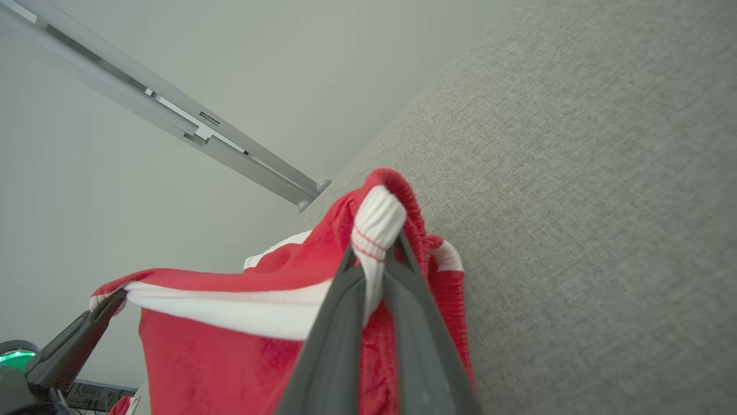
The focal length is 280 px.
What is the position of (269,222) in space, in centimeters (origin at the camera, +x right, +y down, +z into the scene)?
(-23.4, 3.8, 67.5)

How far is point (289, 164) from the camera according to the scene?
1.971 ft

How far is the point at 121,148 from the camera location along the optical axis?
0.514 metres

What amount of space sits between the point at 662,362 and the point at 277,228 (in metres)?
0.682

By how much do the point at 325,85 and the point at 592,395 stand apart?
0.539 metres

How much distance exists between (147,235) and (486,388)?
754 millimetres

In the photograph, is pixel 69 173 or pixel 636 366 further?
pixel 69 173

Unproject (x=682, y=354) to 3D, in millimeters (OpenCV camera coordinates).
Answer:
(88, 42, 75)

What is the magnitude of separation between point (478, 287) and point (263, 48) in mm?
505

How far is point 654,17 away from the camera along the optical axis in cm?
13.1

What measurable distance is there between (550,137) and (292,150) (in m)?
0.513

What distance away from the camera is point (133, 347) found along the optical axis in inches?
32.61

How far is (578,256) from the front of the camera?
10.5cm

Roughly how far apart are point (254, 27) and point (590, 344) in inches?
21.62

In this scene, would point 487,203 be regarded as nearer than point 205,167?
Yes

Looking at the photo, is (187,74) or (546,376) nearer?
(546,376)

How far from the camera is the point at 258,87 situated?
19.75 inches

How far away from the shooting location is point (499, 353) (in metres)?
0.107

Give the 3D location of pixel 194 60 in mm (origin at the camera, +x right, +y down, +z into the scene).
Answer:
(-286, -239, 458)

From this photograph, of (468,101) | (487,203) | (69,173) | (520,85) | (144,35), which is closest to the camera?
(487,203)

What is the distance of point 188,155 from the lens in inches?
21.54

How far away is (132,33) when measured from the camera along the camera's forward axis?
0.420 m

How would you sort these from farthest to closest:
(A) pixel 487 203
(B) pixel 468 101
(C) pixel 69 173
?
(C) pixel 69 173 → (B) pixel 468 101 → (A) pixel 487 203
